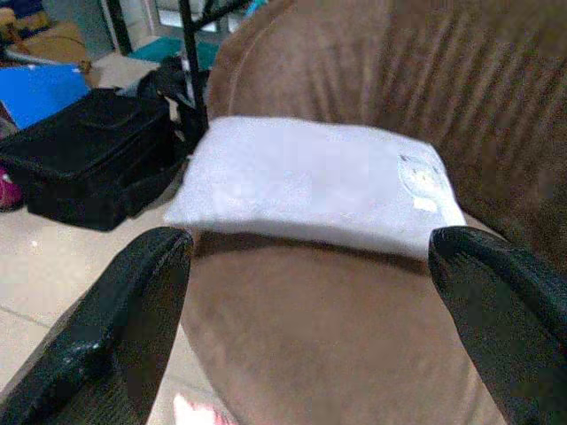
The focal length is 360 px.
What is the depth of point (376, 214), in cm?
47.6
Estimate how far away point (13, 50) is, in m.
1.213
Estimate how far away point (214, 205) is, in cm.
48.7
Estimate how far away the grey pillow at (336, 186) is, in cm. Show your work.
True span ~ 38.4 cm
Edges: (188, 166), (456, 202)
Apparent span = sqrt((456 - 188)**2 + (202 - 166)**2) = 270 px
Depth = focal length * true span / apparent span = 360 * 38.4 / 270 = 51.2 cm
